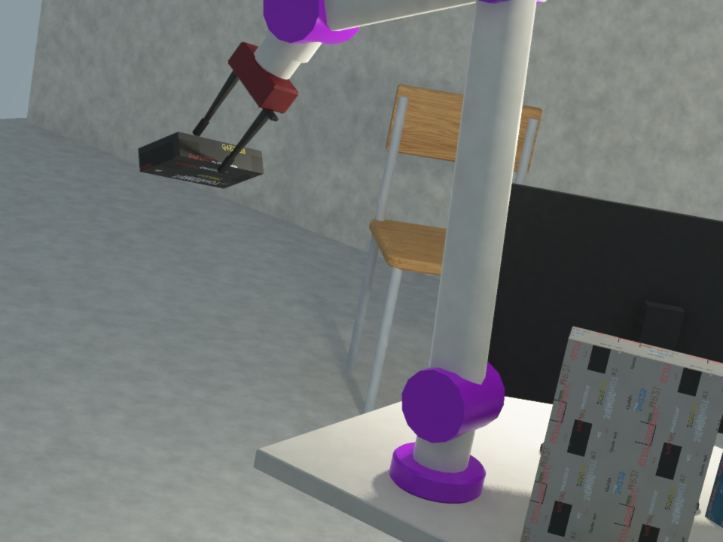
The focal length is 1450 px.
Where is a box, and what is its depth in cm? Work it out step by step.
Pixel: (198, 160)
Endpoints: (139, 148), (263, 172)
Size in pixels = √((263 - 139)² + (172 - 148)²) = 126 px
True size ≈ 19.4 cm
Distance = focal length × true size / size in pixels = 1450 × 19.4 / 126 = 223.3 cm
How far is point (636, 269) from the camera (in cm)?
207.8
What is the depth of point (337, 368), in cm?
425.6
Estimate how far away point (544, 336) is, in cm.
210.2
